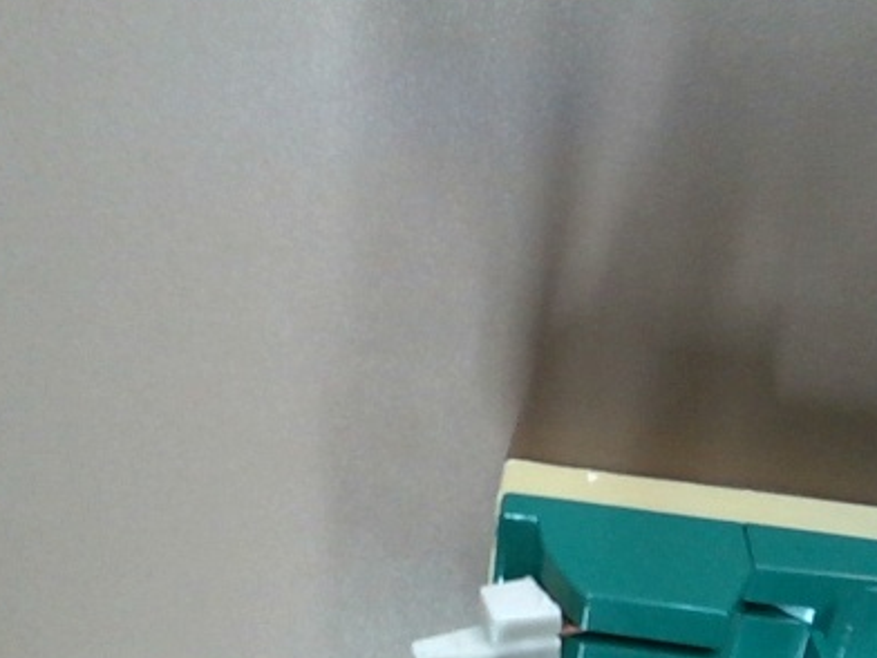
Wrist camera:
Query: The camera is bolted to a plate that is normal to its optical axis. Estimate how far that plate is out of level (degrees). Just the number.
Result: 20
